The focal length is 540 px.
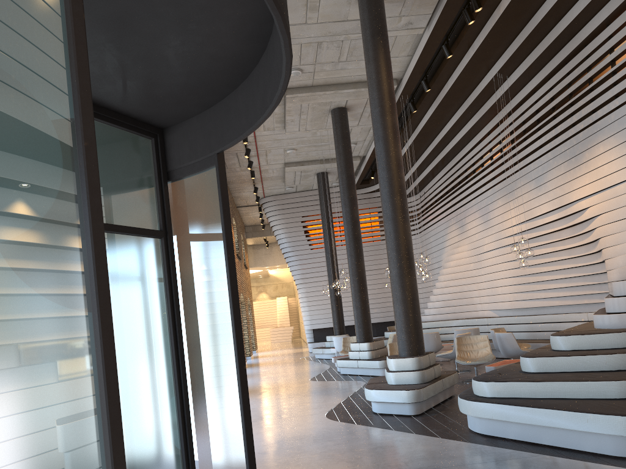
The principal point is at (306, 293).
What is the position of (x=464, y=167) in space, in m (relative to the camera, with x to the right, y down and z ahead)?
(4.23, -3.35, 14.41)

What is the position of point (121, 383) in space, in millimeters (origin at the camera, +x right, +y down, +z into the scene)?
(-1026, 505, 2983)

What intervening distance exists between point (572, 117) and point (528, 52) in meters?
1.46

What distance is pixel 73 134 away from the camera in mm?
974

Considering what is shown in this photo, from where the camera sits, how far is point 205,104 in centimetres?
317

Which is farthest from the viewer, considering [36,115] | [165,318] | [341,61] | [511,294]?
[511,294]

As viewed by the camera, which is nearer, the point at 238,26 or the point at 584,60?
the point at 238,26

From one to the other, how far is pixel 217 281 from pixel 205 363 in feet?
1.74

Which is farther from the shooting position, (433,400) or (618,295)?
(433,400)

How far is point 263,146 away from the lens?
48.1 feet

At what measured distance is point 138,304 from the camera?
10.4 ft

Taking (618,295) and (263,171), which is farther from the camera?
(263,171)

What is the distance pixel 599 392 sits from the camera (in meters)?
4.92

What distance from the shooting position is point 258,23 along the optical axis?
7.77 feet

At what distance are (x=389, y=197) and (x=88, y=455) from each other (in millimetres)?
7017

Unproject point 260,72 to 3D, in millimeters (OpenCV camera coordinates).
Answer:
(-231, -1107, 2712)

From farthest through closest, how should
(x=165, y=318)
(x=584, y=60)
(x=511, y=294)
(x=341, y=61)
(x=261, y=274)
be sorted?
(x=261, y=274) > (x=511, y=294) > (x=341, y=61) > (x=584, y=60) > (x=165, y=318)

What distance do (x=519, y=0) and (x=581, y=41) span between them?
4.12 feet

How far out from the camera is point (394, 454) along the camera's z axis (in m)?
5.20

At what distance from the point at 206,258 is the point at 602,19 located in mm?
7639

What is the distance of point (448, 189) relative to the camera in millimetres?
15913

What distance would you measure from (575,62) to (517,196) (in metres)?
3.01

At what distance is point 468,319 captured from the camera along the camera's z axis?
45.0ft
